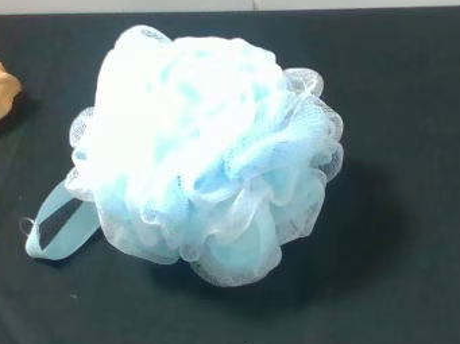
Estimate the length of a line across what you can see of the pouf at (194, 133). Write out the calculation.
Physical span ~ 12.7 cm
Edge pixels: (175, 261), (210, 36)
Apparent span = sqrt((210 - 175)**2 + (261 - 36)**2) = 228 px
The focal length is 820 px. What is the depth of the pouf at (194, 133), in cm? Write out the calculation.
Depth = focal length * physical span / apparent span = 820 * 12.7 / 228 = 45.7 cm
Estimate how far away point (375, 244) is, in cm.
50.6
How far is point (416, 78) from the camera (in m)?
0.61
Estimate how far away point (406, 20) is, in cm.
66.4
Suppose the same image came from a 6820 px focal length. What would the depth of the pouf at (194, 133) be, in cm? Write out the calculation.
Depth = focal length * physical span / apparent span = 6820 * 12.7 / 228 = 379.9 cm
